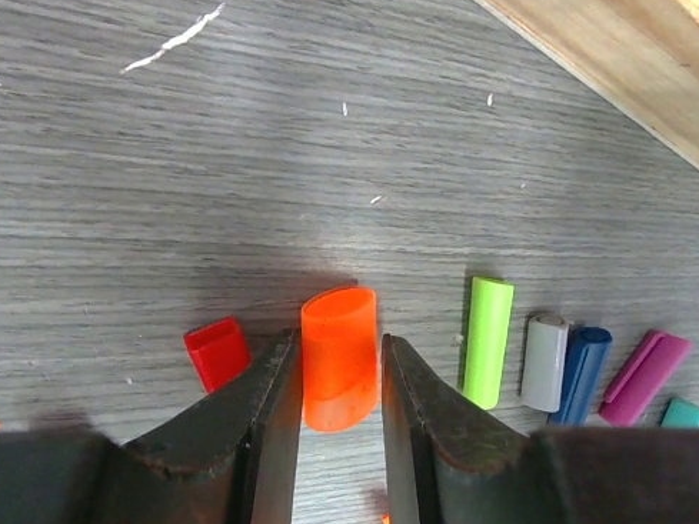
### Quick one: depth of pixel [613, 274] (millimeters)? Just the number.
191

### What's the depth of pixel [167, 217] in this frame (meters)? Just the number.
0.130

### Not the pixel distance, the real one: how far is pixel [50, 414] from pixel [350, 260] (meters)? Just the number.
0.083

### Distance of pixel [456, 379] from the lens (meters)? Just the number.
0.176

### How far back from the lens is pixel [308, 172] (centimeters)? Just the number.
14.0

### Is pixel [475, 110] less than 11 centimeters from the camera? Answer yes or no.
no

